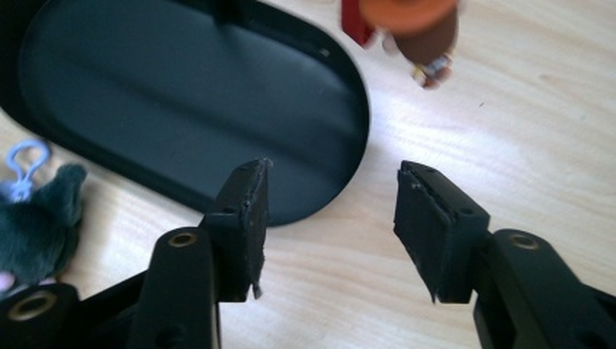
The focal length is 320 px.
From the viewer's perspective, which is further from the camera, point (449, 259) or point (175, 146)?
point (175, 146)

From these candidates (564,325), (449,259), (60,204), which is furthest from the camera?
(60,204)

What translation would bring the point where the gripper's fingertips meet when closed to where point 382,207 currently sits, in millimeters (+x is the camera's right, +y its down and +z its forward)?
(48, 15, 122)

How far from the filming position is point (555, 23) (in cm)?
24.6

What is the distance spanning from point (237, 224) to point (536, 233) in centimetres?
24.3

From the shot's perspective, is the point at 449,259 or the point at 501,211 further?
the point at 501,211

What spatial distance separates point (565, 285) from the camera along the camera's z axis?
5.7cm

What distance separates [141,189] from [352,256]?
0.17m

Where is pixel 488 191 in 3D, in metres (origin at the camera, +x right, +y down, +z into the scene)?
(0.135, 0.012, 0.233)

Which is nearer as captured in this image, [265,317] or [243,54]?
[265,317]

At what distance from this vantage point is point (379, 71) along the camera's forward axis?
9.72 inches

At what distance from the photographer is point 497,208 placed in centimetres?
23.1

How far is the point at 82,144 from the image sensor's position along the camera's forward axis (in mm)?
247

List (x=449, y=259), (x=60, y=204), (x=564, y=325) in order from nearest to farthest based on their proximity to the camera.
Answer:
(x=564, y=325)
(x=449, y=259)
(x=60, y=204)

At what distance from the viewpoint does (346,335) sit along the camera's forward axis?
0.23 meters

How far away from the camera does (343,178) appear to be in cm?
23.7

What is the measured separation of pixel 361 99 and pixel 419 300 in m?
0.15

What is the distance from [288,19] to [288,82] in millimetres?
46

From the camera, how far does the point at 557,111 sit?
0.24m

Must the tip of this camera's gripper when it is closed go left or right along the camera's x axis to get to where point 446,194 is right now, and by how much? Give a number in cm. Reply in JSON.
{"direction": "right", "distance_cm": 2.7}

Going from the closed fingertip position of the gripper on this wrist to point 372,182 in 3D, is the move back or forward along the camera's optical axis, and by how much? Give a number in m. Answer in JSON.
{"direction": "forward", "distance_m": 0.125}

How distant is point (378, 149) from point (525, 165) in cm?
11.0

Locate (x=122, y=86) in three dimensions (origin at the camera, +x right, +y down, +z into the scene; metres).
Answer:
(-0.147, -0.071, 0.250)

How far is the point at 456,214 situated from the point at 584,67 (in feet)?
0.86

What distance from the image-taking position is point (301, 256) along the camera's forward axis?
233 mm

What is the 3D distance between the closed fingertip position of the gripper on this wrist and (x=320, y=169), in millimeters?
126

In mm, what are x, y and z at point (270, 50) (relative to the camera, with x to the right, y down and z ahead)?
(-28, -99, 249)
